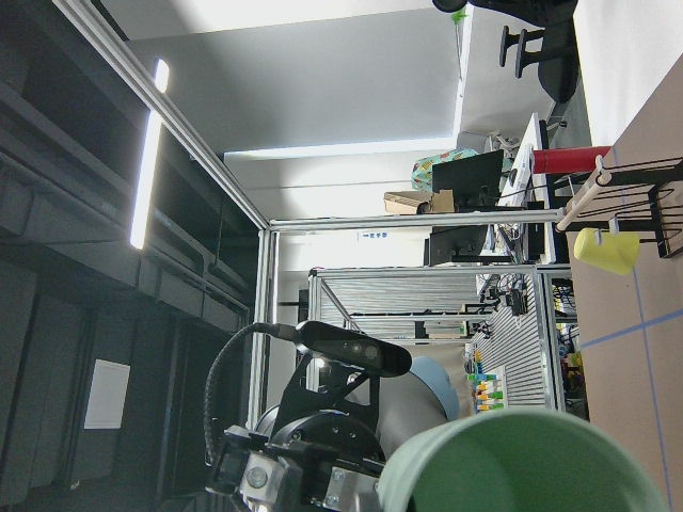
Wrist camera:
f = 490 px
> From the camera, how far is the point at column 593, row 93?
1.48 metres
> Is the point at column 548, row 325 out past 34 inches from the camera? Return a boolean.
true
